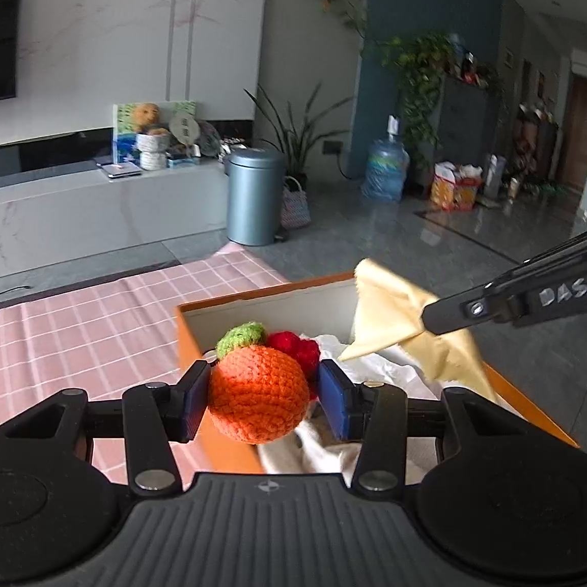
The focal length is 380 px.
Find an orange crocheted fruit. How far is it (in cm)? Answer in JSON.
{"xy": [259, 388], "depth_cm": 12.5}
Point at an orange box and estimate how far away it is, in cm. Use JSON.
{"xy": [321, 305], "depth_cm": 38.8}
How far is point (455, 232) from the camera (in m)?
2.05
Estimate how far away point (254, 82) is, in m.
1.76
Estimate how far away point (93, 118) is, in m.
1.41
